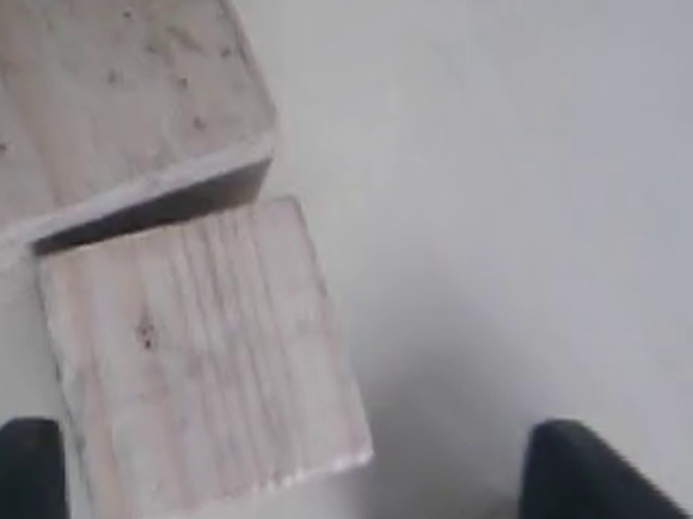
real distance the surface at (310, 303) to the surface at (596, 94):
0.108 m.
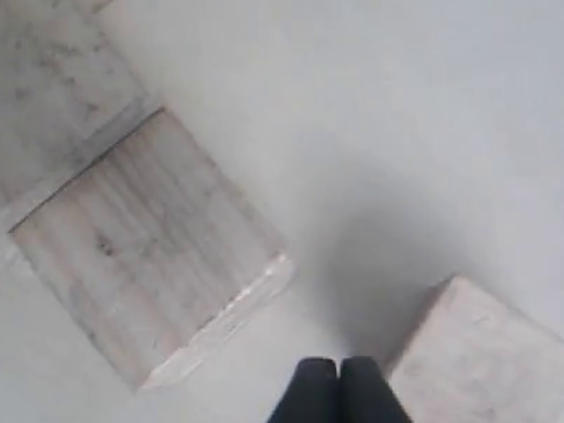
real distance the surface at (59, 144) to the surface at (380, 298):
0.103 m.
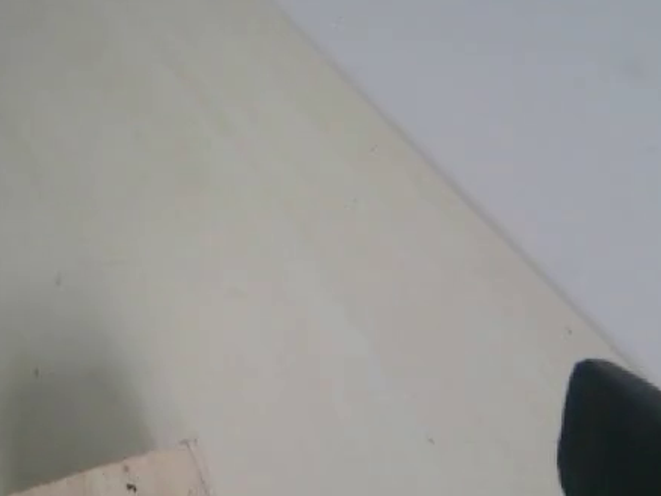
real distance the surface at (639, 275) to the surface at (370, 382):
0.125 m.
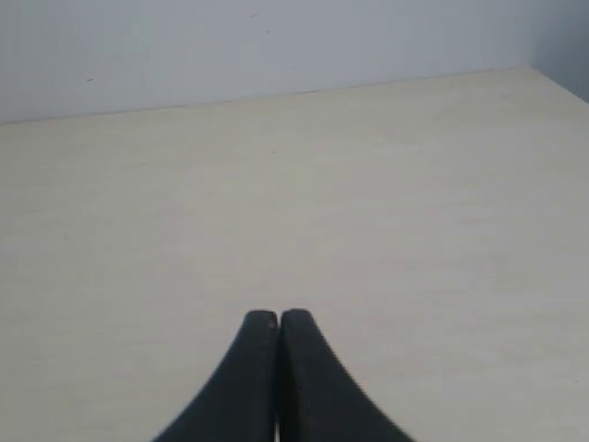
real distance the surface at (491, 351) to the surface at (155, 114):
0.445 m.
